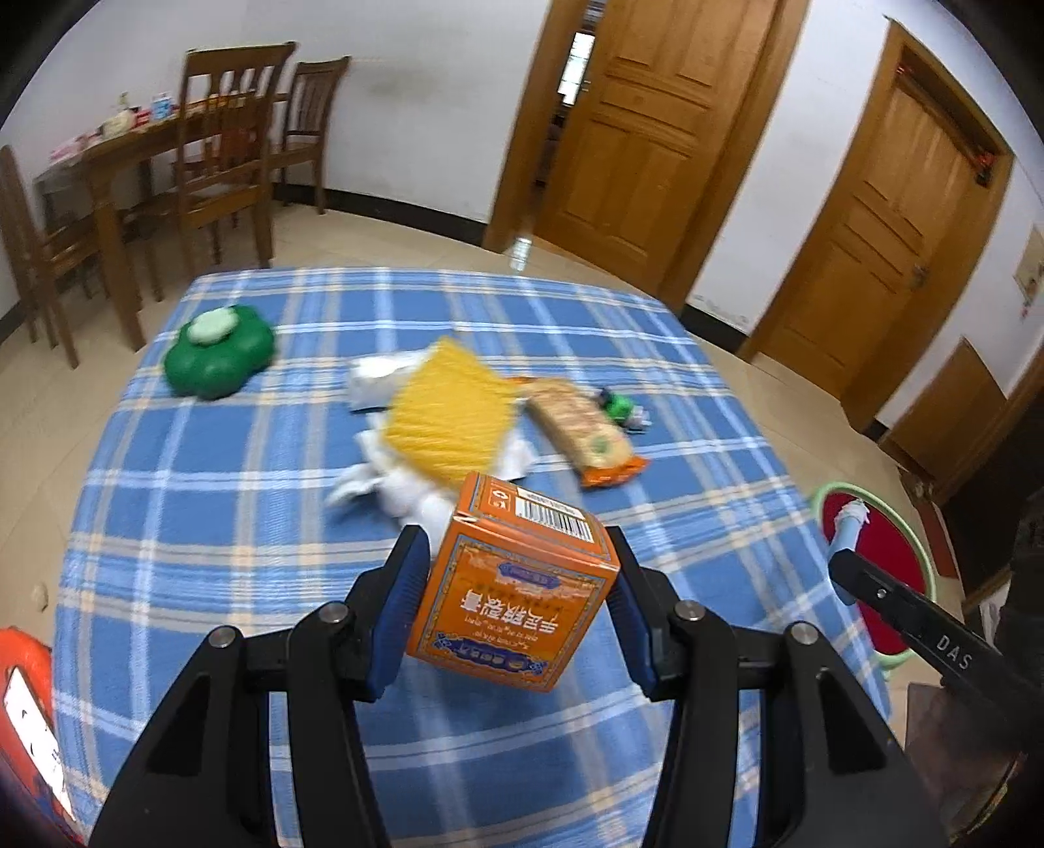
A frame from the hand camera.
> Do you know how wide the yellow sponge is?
0.053 m
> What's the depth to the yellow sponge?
0.182 m
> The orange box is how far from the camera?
0.095 m
